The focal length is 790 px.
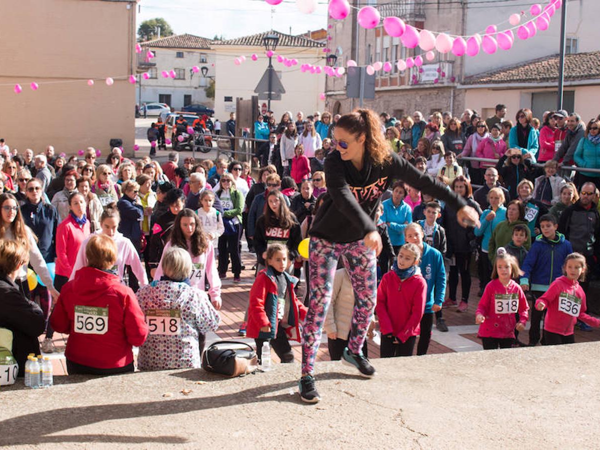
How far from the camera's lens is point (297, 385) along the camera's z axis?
204 inches

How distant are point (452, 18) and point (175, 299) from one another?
33.6m

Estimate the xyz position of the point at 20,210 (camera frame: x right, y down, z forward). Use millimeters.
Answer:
(-2702, -142, 7596)

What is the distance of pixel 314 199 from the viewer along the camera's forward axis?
11548mm

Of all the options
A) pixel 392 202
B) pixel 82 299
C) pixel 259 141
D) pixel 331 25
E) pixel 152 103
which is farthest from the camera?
pixel 152 103

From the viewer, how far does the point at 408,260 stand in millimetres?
6915

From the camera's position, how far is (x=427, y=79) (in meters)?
37.7

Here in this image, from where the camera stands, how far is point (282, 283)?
22.6ft

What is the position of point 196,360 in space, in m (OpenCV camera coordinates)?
(-0.75, 0.99, 5.75)

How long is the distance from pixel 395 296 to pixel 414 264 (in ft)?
1.10

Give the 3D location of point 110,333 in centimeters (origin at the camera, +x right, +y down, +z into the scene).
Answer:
(-128, 73, 531)

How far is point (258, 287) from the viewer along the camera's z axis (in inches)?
265

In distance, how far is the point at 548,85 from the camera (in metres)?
29.9

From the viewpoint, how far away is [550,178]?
11.9 m

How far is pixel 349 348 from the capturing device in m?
5.42

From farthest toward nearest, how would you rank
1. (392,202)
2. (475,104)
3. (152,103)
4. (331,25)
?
(152,103)
(331,25)
(475,104)
(392,202)

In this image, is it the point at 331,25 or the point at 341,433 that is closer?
the point at 341,433

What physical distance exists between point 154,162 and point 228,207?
4.97ft

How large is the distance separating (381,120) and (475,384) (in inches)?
75.9

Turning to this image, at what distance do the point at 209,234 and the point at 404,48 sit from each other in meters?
32.7

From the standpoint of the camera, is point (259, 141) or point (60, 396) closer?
point (60, 396)

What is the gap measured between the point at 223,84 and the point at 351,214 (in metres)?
60.2

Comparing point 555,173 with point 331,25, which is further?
point 331,25
